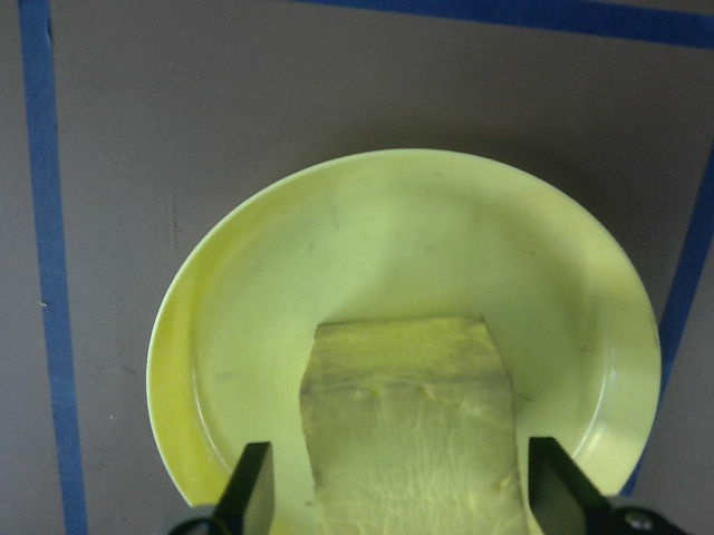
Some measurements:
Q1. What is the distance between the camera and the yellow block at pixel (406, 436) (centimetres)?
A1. 14

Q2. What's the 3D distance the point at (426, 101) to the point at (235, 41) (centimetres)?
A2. 7

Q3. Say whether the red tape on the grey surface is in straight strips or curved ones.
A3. The tape is blue, not red, and it is in straight strips.

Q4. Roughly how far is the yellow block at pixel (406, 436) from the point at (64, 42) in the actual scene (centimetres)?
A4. 16

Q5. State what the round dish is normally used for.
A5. It is normally used for holding or serving food.

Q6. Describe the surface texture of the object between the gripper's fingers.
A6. Wrinkled and creased

